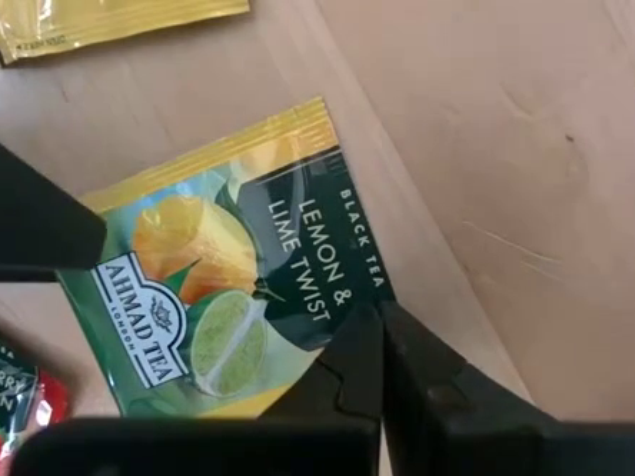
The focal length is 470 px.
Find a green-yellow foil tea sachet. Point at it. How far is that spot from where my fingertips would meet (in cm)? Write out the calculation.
Where the fingertips would meet: pixel (378, 333), depth ~ 10.9 cm
Green-yellow foil tea sachet: pixel (226, 285), depth ~ 10.7 cm
Forward = object depth - fingertip depth = 10.7 - 10.9 = -0.2 cm
Right of the fingertips ~ -3.5 cm
Down from the fingertips ~ -1.1 cm
Distance = sqrt(forward**2 + right**2 + down**2) = sqrt((-0.2)**2 + (-3.5)**2 + (-1.1)**2) = 3.7 cm
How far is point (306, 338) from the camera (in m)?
0.108
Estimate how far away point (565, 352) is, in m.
0.100
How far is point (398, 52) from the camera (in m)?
0.098
